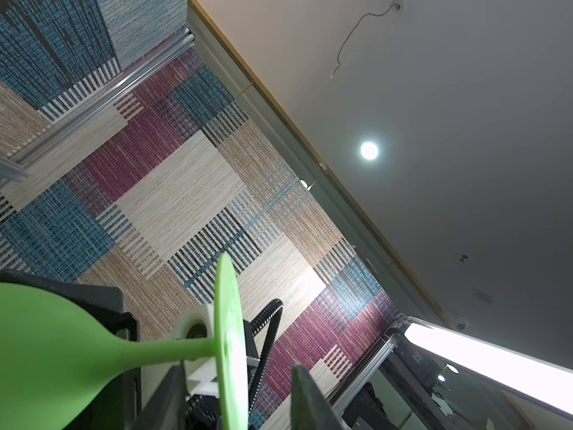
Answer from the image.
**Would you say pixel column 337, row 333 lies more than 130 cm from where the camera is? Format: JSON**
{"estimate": false}

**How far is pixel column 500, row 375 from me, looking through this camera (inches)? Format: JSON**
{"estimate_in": 25.3}

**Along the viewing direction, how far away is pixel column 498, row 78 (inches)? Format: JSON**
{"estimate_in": 54.8}

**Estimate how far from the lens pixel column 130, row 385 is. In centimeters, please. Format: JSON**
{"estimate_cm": 16.8}

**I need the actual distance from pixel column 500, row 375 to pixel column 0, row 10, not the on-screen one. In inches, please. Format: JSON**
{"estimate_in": 41.4}

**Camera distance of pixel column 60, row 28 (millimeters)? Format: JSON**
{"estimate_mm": 454}

